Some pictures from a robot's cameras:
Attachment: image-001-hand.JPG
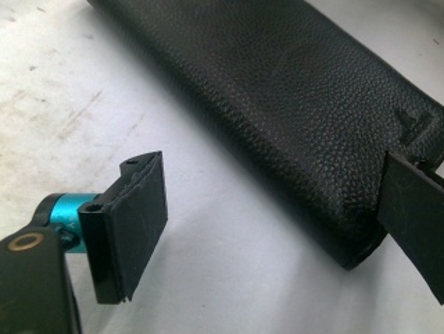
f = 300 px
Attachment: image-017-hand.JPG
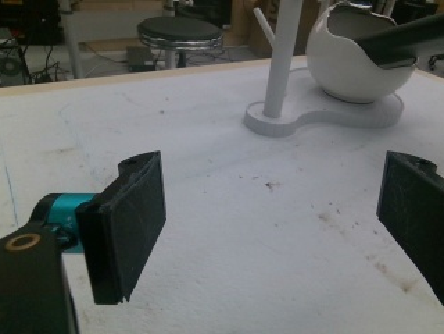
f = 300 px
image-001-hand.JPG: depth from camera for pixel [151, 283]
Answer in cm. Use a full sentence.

The estimated depth of pixel [151, 283] from the camera is 10.0 cm.

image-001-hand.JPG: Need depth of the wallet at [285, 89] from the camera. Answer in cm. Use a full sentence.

The scene depth at the wallet at [285, 89] is 12.1 cm.

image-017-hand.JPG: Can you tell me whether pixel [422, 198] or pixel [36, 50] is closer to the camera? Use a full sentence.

Of pixel [36, 50] and pixel [422, 198], the one nearer the lens is pixel [422, 198].

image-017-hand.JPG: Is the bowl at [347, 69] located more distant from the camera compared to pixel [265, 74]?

No

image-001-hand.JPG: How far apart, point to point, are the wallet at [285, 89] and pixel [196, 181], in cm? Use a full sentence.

distance from the wallet at [285, 89] to pixel [196, 181] is roughly 5.1 cm

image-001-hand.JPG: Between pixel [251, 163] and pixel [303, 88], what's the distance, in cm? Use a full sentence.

The estimated distance from pixel [303, 88] to pixel [251, 163] is 3.8 cm.

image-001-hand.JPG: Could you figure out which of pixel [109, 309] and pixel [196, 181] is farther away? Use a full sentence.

Of pixel [109, 309] and pixel [196, 181], the camera is farther from pixel [196, 181].

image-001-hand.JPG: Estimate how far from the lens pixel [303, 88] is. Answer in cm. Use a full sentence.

Pixel [303, 88] sits 12.3 cm from the camera.

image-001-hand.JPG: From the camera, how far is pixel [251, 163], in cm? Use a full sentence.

Pixel [251, 163] has a depth from the camera of 12.0 cm.

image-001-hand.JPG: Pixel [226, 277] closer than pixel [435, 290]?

No

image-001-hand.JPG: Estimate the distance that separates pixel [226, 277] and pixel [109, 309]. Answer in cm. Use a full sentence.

A string stretched from pixel [226, 277] to pixel [109, 309] would measure 3.8 cm.

